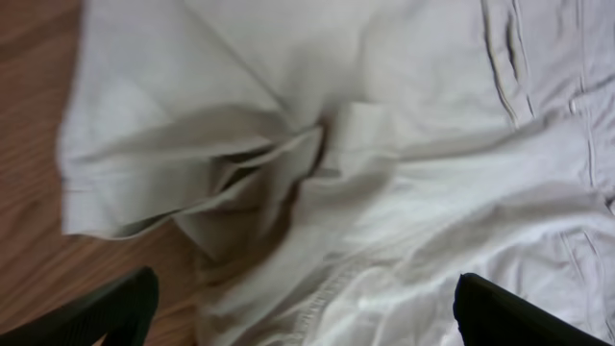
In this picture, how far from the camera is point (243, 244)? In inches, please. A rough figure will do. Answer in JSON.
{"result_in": 10}
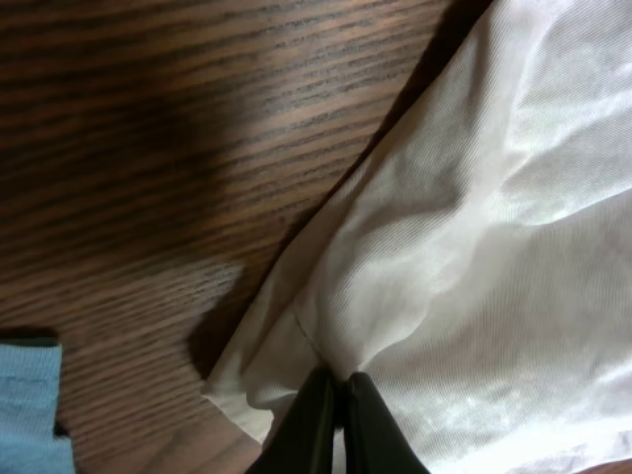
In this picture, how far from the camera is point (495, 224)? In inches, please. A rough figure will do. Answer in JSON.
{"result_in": 5}
